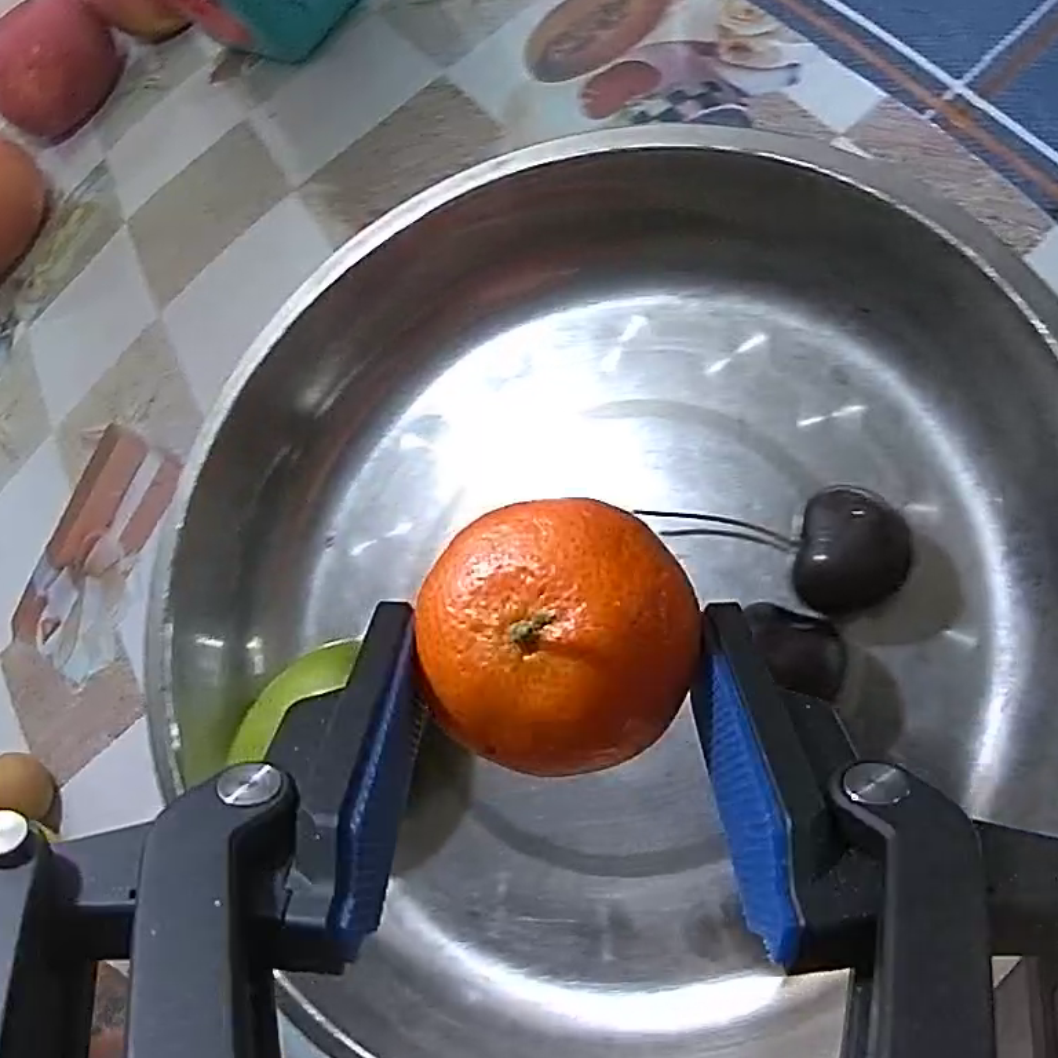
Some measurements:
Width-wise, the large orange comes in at 3.8cm.
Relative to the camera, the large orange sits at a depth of 10.3cm.
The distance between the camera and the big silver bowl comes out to 21.9cm.
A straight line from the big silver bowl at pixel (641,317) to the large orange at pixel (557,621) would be 12.9cm long.
